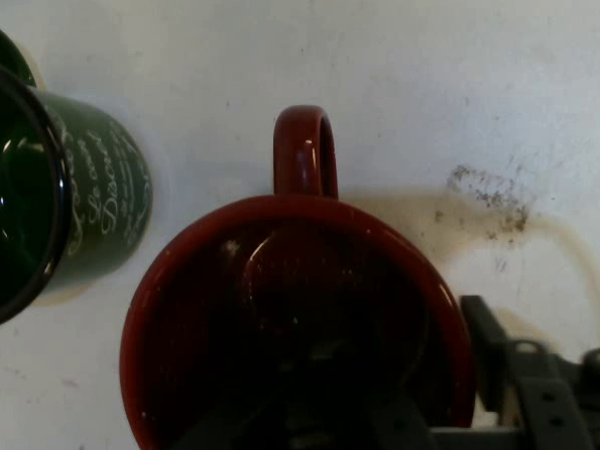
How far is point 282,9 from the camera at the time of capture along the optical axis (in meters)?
0.249

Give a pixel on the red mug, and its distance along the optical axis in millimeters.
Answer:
(286, 318), 232 millimeters

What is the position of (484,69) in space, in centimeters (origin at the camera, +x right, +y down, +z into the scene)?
(7.1, -6.0, 23.5)

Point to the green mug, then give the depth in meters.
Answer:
(75, 211), 0.195 meters

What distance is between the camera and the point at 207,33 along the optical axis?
0.838 ft

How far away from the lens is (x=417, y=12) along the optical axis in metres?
0.239

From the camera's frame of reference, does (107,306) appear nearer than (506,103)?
No

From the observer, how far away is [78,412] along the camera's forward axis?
0.895 ft

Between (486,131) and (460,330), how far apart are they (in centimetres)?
10.7

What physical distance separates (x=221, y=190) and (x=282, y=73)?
55 mm

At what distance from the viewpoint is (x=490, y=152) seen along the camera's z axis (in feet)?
0.771

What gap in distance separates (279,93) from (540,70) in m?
0.101

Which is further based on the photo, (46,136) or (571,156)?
(571,156)

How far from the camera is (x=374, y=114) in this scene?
243 mm

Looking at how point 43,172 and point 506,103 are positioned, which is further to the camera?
point 43,172

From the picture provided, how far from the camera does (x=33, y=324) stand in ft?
0.902

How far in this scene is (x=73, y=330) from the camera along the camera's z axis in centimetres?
27.2

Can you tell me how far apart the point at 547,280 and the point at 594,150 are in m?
0.052

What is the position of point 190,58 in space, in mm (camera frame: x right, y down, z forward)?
(-46, -70, 257)
